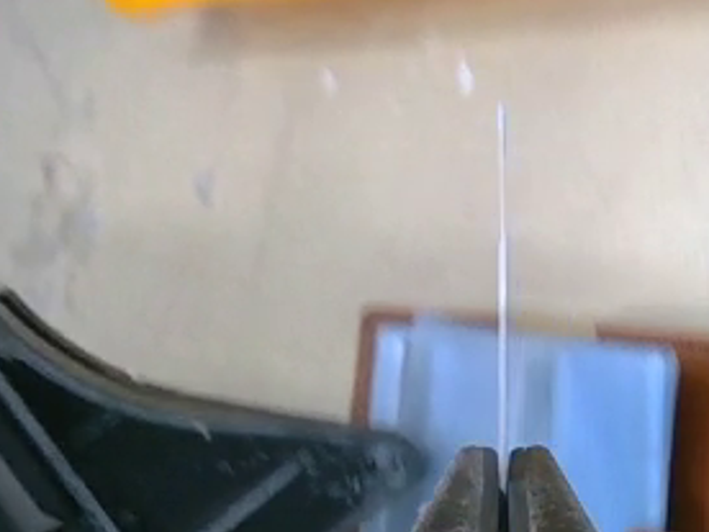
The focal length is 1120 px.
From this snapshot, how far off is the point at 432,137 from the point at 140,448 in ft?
0.435

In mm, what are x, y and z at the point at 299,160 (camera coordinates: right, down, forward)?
(-18, -37, 406)

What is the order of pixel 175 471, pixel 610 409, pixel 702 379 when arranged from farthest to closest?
pixel 175 471 → pixel 610 409 → pixel 702 379

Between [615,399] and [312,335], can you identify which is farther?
[312,335]

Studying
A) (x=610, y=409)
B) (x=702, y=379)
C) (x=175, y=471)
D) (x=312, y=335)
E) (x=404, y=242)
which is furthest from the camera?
(x=312, y=335)

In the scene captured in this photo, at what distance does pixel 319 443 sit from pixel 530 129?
10.6 cm

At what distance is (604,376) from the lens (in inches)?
10.31

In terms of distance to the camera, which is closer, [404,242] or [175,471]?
[175,471]

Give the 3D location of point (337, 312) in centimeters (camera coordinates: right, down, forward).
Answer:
(-0.4, 1.6, 37.8)

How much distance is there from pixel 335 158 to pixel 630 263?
0.137 m

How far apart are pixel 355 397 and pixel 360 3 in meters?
0.133

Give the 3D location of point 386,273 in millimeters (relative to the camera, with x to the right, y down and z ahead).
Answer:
(11, 3, 360)

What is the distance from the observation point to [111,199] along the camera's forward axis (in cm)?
52.4

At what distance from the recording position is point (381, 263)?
1.188 ft

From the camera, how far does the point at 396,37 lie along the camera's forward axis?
36.8 centimetres

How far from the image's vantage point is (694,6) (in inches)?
10.76

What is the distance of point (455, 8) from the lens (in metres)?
0.347

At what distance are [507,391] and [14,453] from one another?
0.123 m

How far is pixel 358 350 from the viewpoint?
1.185ft

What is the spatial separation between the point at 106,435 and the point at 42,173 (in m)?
0.334

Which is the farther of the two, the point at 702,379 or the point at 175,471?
the point at 175,471

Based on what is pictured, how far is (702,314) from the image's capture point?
0.855 ft

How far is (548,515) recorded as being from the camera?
0.111 m
